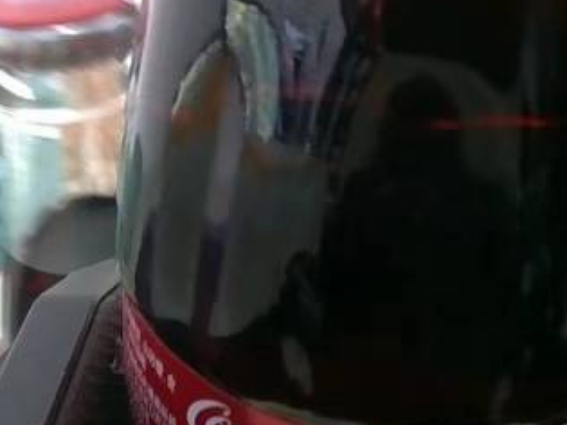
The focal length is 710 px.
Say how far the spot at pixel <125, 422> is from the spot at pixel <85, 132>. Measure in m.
roughly 0.076 metres
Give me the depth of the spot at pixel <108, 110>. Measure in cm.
roughly 13.3 centimetres
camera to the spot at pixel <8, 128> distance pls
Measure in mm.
roughly 133 millimetres
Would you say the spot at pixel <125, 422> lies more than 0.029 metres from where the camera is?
yes
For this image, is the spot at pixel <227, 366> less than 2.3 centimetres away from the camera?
no
